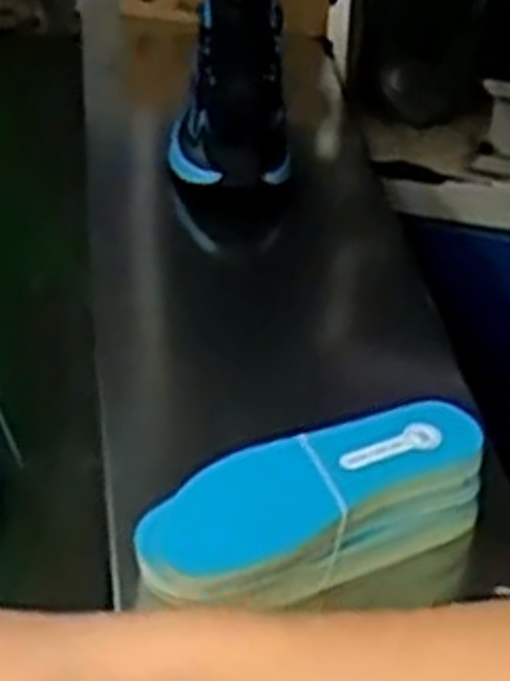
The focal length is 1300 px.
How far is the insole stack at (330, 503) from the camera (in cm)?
70.2
